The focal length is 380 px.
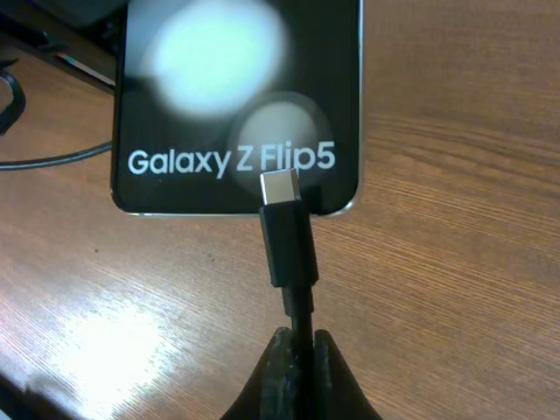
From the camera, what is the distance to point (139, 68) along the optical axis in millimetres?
110

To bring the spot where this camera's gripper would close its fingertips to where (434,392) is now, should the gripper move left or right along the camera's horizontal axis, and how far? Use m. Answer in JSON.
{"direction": "right", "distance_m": 0.095}

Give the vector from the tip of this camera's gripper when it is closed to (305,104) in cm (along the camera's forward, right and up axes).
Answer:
(0.1, 0.0, 6.1)

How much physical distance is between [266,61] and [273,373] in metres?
0.076

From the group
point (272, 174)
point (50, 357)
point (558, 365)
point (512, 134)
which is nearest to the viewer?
point (272, 174)

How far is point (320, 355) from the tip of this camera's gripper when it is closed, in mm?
20

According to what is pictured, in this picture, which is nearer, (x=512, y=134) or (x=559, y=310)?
(x=559, y=310)

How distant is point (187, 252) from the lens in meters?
0.356

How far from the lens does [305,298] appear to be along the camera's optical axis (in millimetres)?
87

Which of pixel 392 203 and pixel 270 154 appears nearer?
pixel 270 154

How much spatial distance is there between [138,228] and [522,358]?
34.3 cm

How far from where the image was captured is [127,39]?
0.113 m

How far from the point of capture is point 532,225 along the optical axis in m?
0.241

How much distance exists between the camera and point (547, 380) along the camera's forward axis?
0.218 metres

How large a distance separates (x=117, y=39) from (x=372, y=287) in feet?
0.736

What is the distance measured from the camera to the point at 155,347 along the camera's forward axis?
13.56 inches

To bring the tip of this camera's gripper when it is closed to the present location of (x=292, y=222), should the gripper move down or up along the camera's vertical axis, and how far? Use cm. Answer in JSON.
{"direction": "up", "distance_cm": 3.2}

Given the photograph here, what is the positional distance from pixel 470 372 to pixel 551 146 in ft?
0.537

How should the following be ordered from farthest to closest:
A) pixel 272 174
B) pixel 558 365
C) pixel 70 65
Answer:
pixel 558 365, pixel 70 65, pixel 272 174

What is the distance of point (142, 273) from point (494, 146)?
0.324 m

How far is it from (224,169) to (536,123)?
255 mm

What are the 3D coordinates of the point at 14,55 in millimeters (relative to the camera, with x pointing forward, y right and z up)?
(144, -96, 56)

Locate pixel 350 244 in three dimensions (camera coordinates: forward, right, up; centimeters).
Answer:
(29.1, 5.5, -2.7)

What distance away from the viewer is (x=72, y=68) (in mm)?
137

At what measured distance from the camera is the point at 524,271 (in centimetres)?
23.7

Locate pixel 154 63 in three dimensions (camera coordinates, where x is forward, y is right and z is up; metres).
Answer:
(0.109, -0.035, 0.041)
